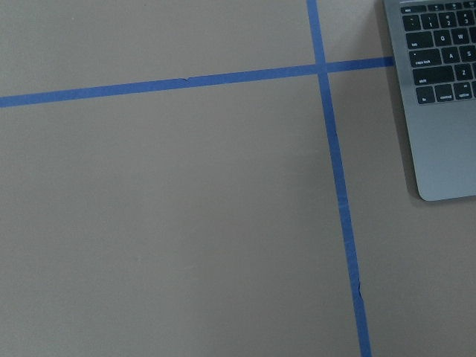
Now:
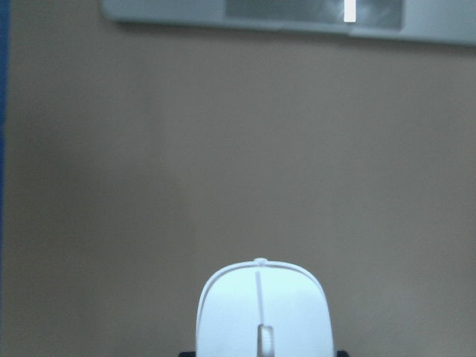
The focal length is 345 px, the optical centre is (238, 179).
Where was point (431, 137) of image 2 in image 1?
out of view
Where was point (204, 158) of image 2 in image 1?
out of view
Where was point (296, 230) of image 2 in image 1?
out of view
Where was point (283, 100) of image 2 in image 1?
out of view
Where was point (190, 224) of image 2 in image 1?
out of view
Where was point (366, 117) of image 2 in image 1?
out of view
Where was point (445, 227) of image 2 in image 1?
out of view
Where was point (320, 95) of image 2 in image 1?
out of view
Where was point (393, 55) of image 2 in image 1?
out of view
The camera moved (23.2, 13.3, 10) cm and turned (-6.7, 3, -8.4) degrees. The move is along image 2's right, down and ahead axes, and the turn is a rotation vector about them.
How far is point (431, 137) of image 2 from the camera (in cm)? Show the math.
In image 1: out of view, so can't triangulate
Estimated depth ≈ 27.0 cm
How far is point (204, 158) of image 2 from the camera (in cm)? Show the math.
In image 1: out of view, so can't triangulate
Estimated depth ≈ 24.8 cm
